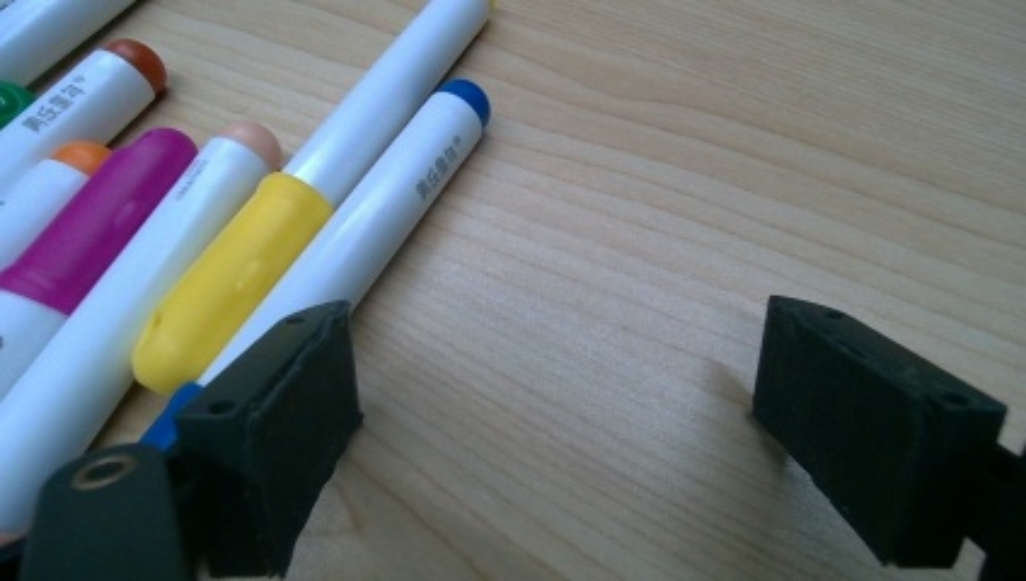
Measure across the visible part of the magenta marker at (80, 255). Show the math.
Real size ~ 1.5 cm
Edge pixels: (46, 227), (103, 273)
Apparent size = sqrt((103 - 46)**2 + (273 - 227)**2) = 73 px
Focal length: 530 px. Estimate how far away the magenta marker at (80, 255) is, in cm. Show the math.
Depth = focal length * real size / apparent size = 530 * 1.5 / 73 = 10.9 cm
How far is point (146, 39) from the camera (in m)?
0.16
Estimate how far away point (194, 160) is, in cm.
11.6
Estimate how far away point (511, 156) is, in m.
0.13
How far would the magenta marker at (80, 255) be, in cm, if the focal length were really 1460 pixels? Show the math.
Depth = focal length * real size / apparent size = 1460 * 1.5 / 73 = 30.0 cm
